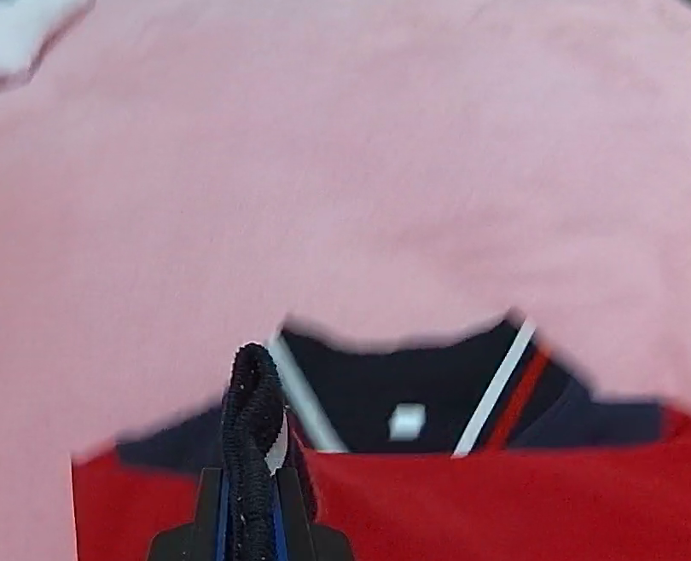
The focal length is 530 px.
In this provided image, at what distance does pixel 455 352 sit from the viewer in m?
0.31

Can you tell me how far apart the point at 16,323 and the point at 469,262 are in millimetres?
332

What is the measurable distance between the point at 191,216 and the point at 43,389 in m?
0.17

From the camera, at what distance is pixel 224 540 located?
3.55 inches

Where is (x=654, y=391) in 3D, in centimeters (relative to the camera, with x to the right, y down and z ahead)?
(20.1, 6.1, 29.4)

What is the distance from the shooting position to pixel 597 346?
31.6 cm

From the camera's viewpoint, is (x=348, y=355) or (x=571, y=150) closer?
(x=348, y=355)

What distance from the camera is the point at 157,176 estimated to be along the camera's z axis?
0.44 m

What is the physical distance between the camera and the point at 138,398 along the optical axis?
29.9cm

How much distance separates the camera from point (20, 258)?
0.39m

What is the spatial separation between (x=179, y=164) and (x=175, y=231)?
0.293ft

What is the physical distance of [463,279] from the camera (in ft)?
1.16

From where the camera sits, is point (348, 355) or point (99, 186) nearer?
point (348, 355)

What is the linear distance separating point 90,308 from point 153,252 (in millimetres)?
64

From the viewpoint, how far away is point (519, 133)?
1.522ft

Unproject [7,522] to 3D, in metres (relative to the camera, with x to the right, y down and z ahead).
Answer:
(-0.195, 0.140, 0.243)
